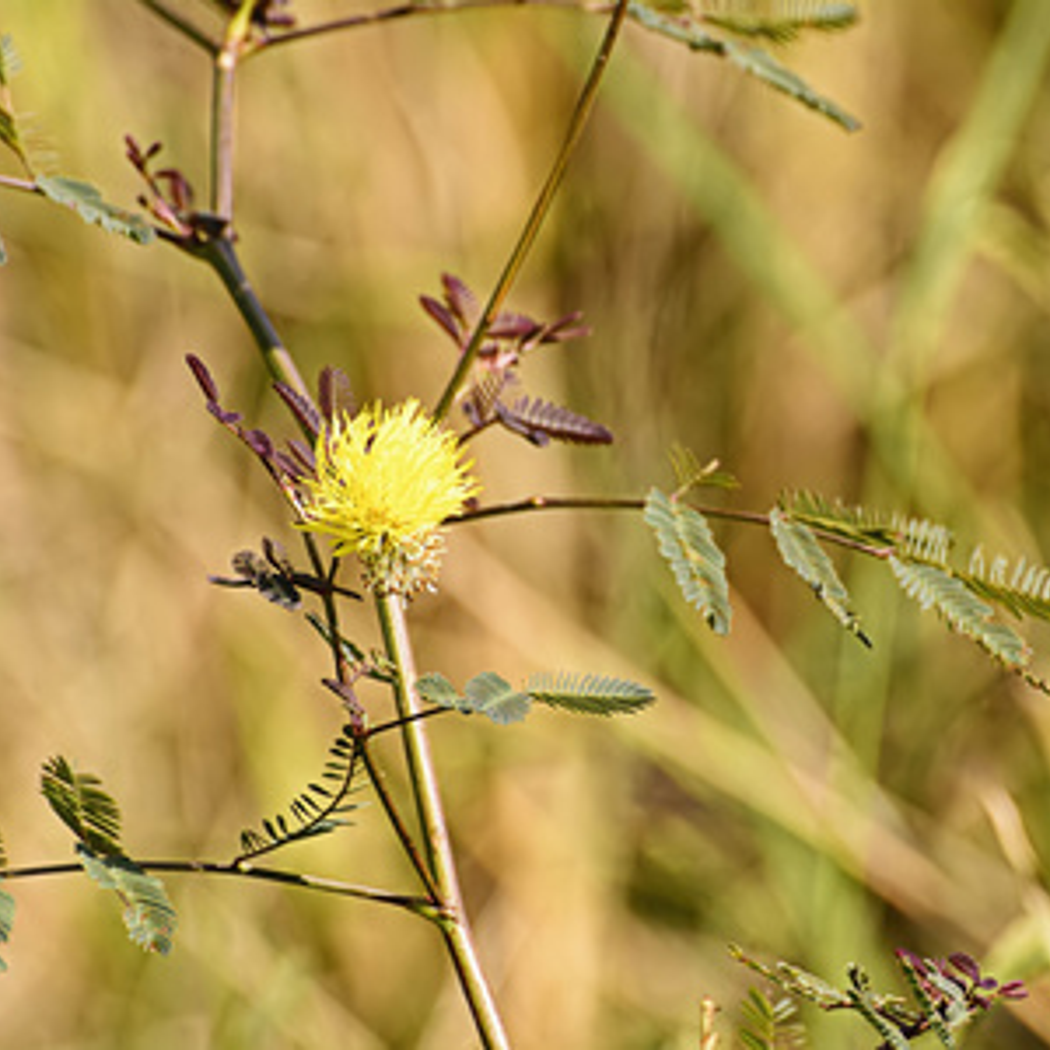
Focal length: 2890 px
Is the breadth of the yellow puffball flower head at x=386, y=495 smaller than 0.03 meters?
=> Yes
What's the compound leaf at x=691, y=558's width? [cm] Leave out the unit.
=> 0.5
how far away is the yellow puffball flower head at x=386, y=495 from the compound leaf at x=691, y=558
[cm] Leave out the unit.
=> 3.4
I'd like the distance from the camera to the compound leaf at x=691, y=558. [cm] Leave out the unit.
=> 30.7
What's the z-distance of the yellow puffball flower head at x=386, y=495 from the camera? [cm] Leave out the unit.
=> 29.4
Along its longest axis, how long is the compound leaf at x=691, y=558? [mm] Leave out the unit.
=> 17
